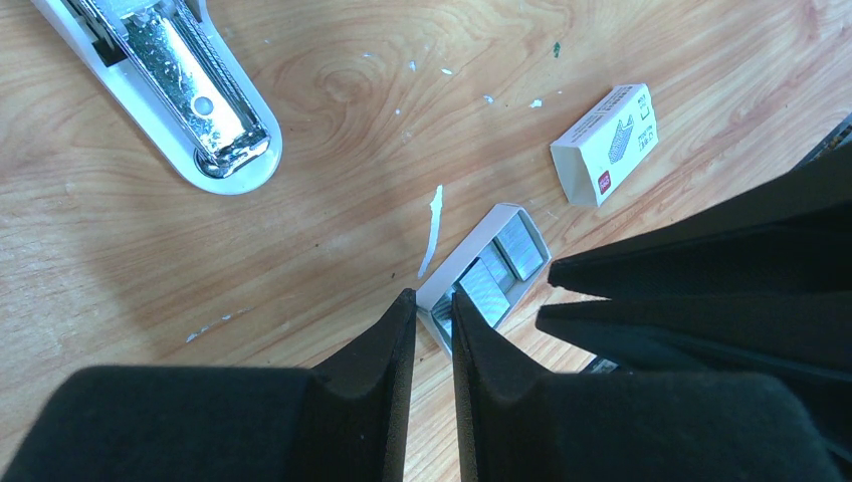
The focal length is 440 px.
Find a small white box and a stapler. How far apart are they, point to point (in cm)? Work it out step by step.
Small white box: at (599, 151), depth ~ 18.0 cm
Stapler: at (149, 44), depth ~ 9.0 cm
Offset in the image plane ~ 12.9 cm
Depth offset = 18.0 - 9.0 = 9.0 cm
Total distance = sqrt(offset in the image plane**2 + depth offset**2) = sqrt(12.9**2 + 9.0**2) = 15.7 cm
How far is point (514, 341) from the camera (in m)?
0.192
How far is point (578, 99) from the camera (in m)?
0.193
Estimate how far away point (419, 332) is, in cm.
16.1
